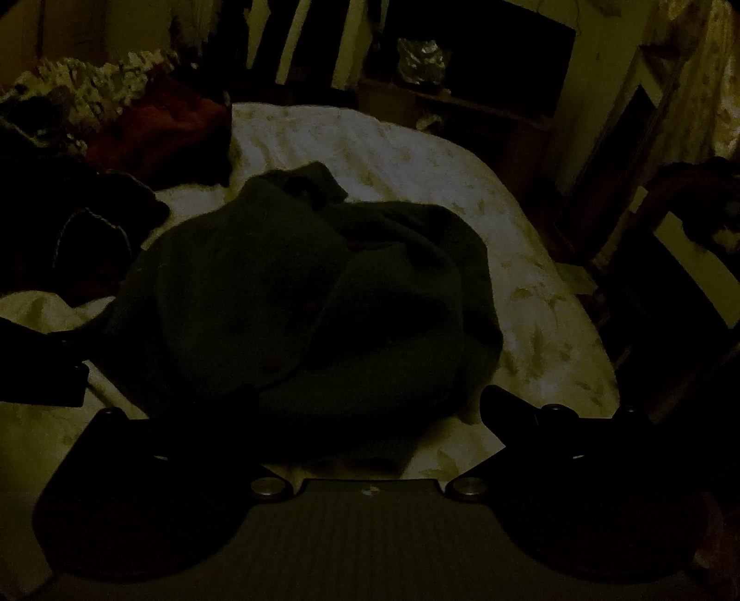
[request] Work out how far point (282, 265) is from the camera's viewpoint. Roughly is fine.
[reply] 33 cm.
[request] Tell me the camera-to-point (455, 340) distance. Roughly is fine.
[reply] 26 cm.
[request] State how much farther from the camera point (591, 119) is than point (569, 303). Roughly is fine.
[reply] 122 cm.
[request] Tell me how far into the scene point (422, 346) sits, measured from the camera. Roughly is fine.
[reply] 26 cm.
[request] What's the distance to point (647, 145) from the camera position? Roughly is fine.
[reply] 131 cm.
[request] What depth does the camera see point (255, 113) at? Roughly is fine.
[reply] 94 cm.
